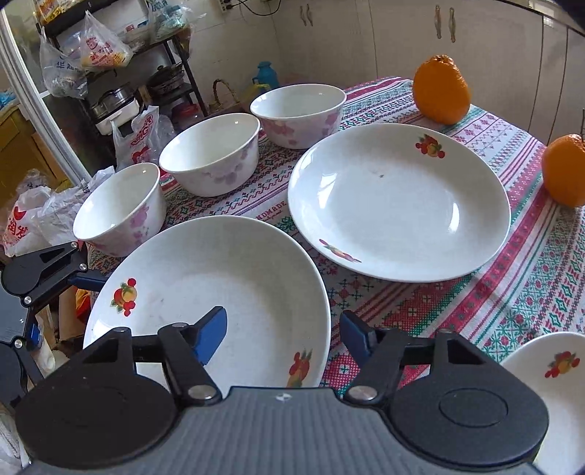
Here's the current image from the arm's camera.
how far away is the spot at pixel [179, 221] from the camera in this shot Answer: ~10 inches
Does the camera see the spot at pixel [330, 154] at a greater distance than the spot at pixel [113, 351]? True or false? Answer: true
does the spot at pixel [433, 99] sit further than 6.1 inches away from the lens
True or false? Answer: true
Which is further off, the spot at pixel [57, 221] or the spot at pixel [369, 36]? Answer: the spot at pixel [369, 36]
